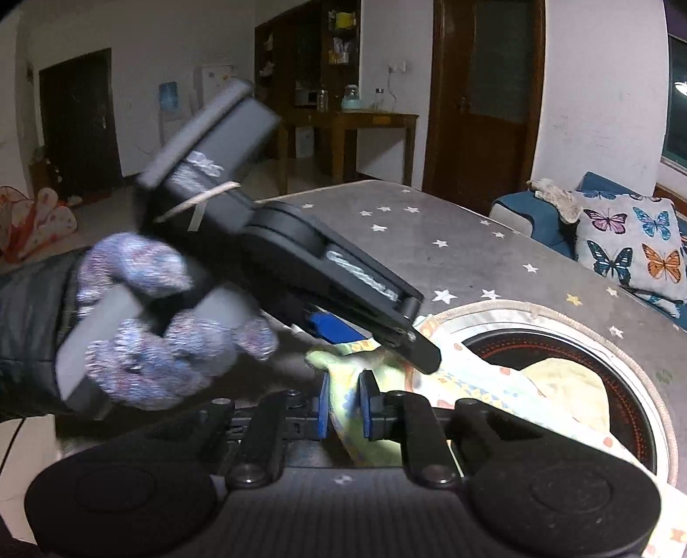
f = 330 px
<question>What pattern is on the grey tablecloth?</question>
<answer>Small stars</answer>
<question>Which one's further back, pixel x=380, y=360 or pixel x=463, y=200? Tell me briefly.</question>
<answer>It would be pixel x=463, y=200.</answer>
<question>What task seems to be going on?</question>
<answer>Picking up or handling a cloth</answer>
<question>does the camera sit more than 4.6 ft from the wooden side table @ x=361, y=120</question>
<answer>Yes</answer>
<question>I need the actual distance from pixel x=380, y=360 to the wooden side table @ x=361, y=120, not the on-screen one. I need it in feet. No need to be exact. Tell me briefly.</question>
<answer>Close to 7 ft.</answer>
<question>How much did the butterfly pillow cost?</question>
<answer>Can't tell from the photo</answer>
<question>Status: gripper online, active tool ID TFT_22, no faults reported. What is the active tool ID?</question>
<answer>TFT_22</answer>
